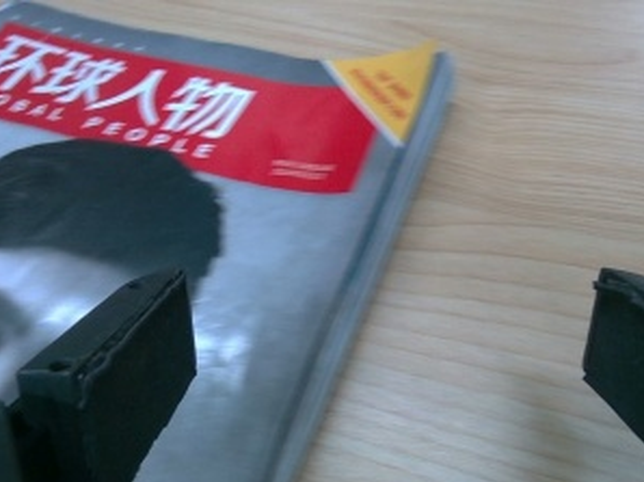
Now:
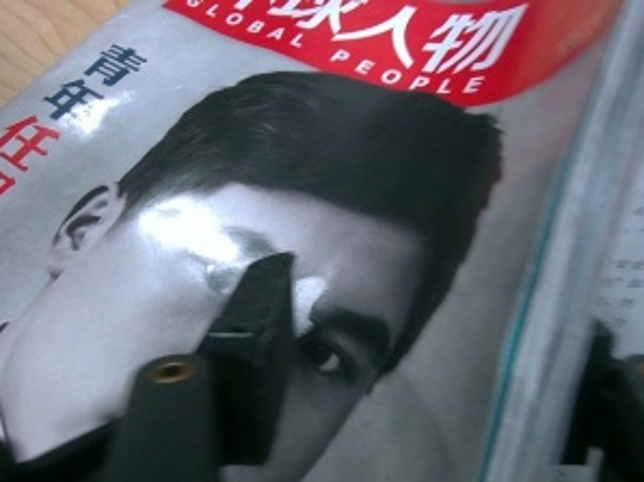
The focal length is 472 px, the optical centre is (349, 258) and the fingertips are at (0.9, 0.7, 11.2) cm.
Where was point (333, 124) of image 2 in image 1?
[79, 184]
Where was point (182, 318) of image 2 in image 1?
out of view
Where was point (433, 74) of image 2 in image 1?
[170, 132]
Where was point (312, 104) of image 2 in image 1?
[61, 169]
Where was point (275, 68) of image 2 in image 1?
[34, 141]
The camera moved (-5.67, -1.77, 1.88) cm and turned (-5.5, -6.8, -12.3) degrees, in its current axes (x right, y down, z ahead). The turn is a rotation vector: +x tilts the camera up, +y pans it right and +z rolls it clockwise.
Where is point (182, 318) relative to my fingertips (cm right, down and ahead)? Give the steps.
Same point in image 1: out of view, so can't triangulate
Estimated depth ≈ 9.2 cm
Right of the camera = (x - centre x) * depth / focal length = (182 - 349) * 9.2 / 472 = -3.3 cm
Down from the camera = (y - centre y) * depth / focal length = (318 - 258) * 9.2 / 472 = 1.2 cm
From the fingertips = (right, down, depth) - fingertips = (-3.3, 1.2, 9.2) - (0.9, 0.7, 11.2) = (-4.2, 0.5, -2.0) cm
Would closing now pinch that exact spot? maybe
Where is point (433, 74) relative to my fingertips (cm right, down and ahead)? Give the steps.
Same point in image 1: (170, 132)
Lens distortion: small
With the camera's turn undone = (170, 132) rotated by (5.5, 6.8, 12.3) degrees = (262, 58)
Disparity in x = 262 - 433 = -171 px
Pixels from centre = 262 - 349 = -87 px
Depth = (focal length * move right - pixels from centre * move ahead) / disparity = (472 * (-5.67) - (-87) * 1.88) / (-171) = (-2676.24 - (-163.56)) / (-171) = -2512.68 / (-171) = 14.7 cm
Right of the camera = (x - centre x) * depth / focal length = (433 - 349) * 14.7 / 472 = 2.6 cm
Down from the camera = (y - centre y) * depth / focal length = (74 - 258) * 14.7 / 472 = -5.7 cm
From the fingertips = (right, down, depth) - fingertips = (2.6, -5.7, 14.7) - (0.9, 0.7, 11.2) = (1.7, -6.4, 3.5) cm
Would closing now pinch that exact spot? no
